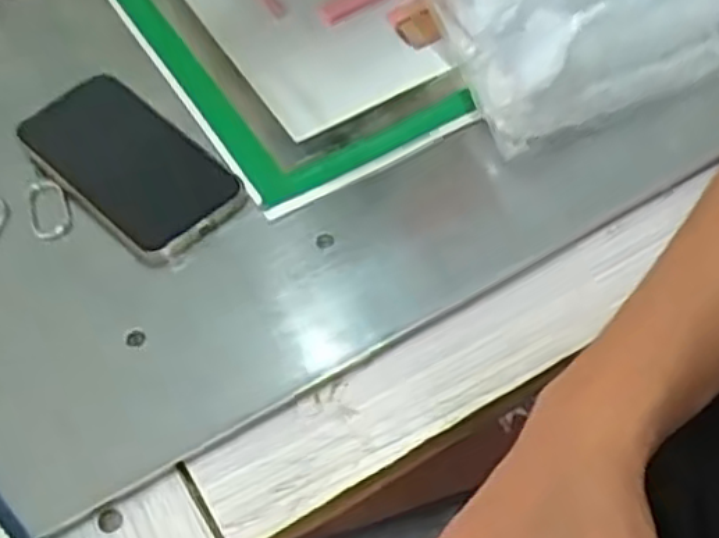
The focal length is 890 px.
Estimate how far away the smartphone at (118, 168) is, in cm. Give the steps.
Edge pixels: (56, 98), (208, 233)
Actual size across the view: about 11.8 cm
Size in pixels = sqrt((208 - 56)^2 + (233 - 98)^2) = 203 px
Distance from the camera = focal length * actual size / size in pixels = 890 * 11.8 / 203 = 51.7 cm
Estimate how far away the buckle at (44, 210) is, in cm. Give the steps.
Edge pixels: (49, 179), (49, 241)
Actual size across the view: about 3.5 cm
Size in pixels = 241 - 179 = 62 px
Distance from the camera = focal length * actual size / size in pixels = 890 * 3.5 / 62 = 50.2 cm
